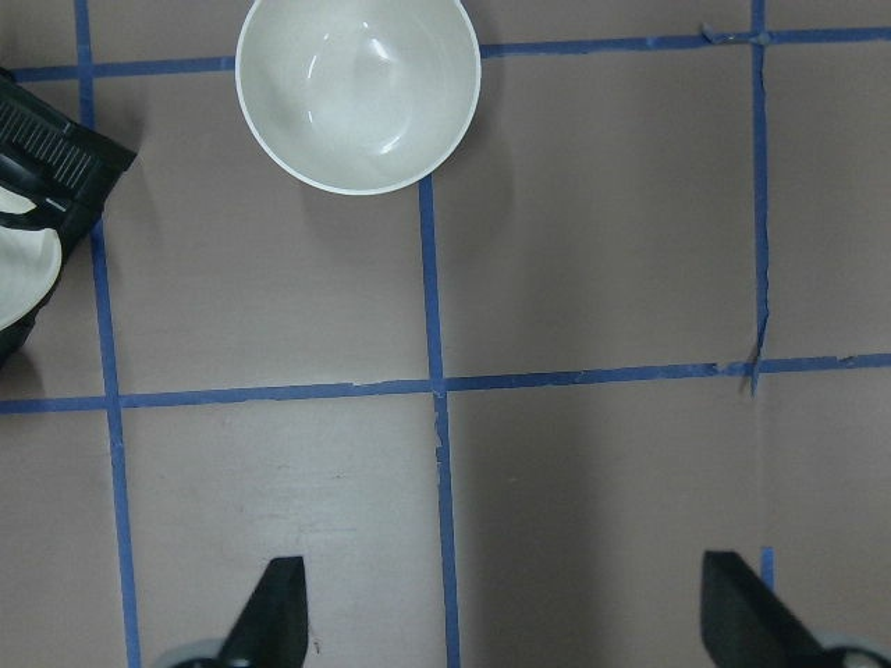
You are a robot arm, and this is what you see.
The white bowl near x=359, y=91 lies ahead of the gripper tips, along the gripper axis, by 31.5cm.
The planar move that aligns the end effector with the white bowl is 7.7cm to the left and 19.5cm up.
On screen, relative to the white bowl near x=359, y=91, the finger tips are lower.
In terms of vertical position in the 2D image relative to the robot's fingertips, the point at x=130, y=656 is further down.
